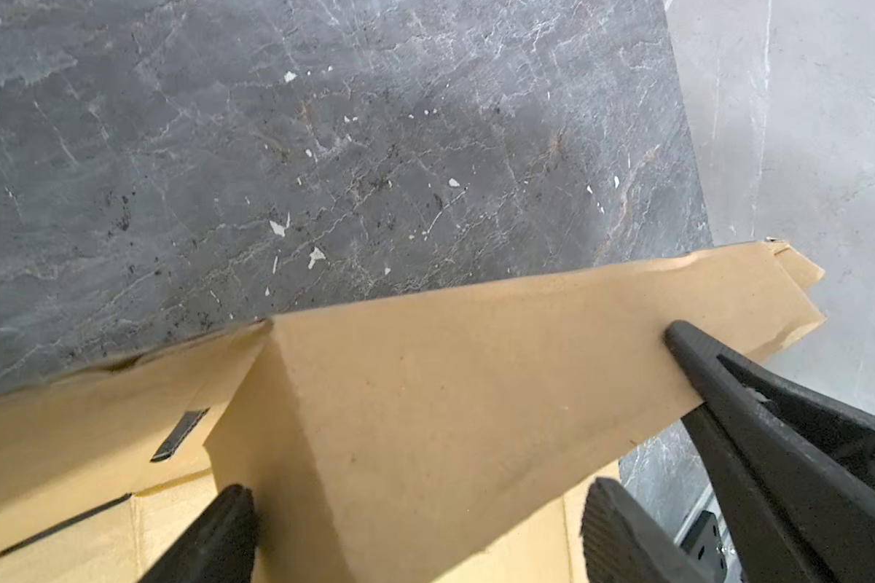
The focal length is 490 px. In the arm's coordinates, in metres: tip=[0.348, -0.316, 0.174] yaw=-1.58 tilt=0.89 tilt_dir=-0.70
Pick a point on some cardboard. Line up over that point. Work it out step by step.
Cardboard: at (405, 420)
Spot straight below the gripper: (417, 519)
Offset right in the picture ≈ -0.005 m
Offset up in the picture ≈ 0.018 m
Picture right, in the arm's axes = (cos(yaw), sin(yaw)) = (cos(-1.58), sin(-1.58)) = (-0.009, -1.000)
Picture up, in the arm's axes = (-sin(yaw), cos(yaw)) = (1.000, -0.009)
Move = offset right * picture right + offset up * picture up = -0.005 * (-0.009, -1.000) + 0.018 * (1.000, -0.009) = (0.018, 0.005) m
Goal = tip + move = (0.348, -0.316) + (0.018, 0.005) = (0.366, -0.311) m
Length of the move = sqrt(0.018^2 + 0.005^2) = 0.019 m
Lined up to begin with (within 0.02 m)? 0.019 < 0.02, so yes
